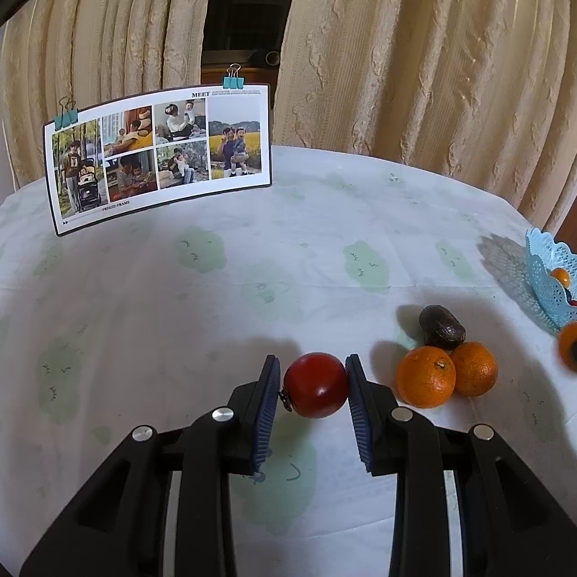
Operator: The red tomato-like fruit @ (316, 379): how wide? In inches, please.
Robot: 1.0 inches.
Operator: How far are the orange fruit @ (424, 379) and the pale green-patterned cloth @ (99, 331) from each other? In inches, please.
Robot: 8.6 inches.
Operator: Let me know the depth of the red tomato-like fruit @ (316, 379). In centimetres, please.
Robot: 10.6 centimetres.
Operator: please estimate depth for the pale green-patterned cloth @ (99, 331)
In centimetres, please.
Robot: 15.1 centimetres.
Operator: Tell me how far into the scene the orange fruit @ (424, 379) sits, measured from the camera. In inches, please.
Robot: 5.5 inches.
